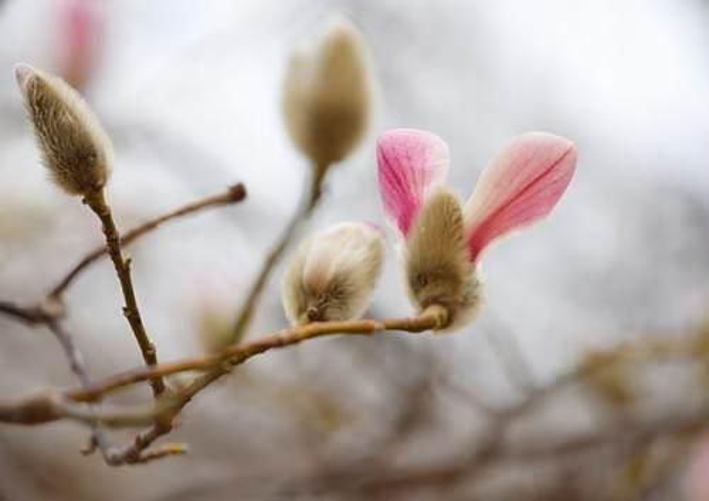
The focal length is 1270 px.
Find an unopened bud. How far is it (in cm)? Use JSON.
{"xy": [328, 97], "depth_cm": 29.5}
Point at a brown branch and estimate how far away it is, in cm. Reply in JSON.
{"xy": [237, 358], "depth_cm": 21.6}
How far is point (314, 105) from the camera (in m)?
0.296
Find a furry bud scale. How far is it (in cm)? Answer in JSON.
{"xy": [65, 132], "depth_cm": 22.7}
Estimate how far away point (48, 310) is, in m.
0.266
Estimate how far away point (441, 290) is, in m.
0.234
